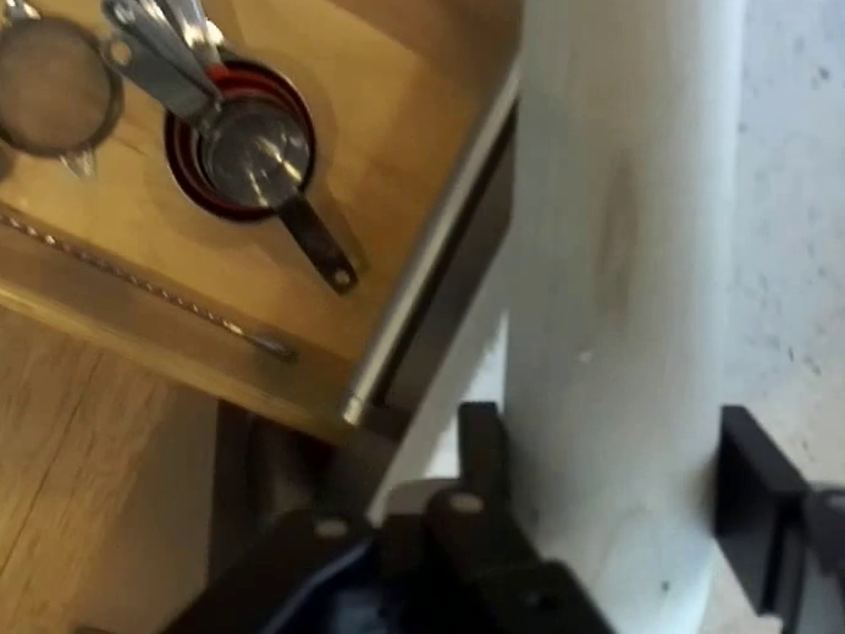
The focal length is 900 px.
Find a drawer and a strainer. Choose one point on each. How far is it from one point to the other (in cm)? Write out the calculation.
Drawer: at (406, 82), depth: about 55.8 cm
Strainer: at (48, 84), depth: about 50.2 cm
Gap across the image: about 19.9 cm
Depth gap = 55.8 - 50.2 = 5.6 cm
Straight-line distance = sqrt(gap across the image^2 + depth gap^2) = sqrt(19.9^2 + 5.6^2) = 20.7 cm
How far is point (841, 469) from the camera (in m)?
0.355
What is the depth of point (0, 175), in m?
0.508
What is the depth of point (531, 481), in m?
0.156
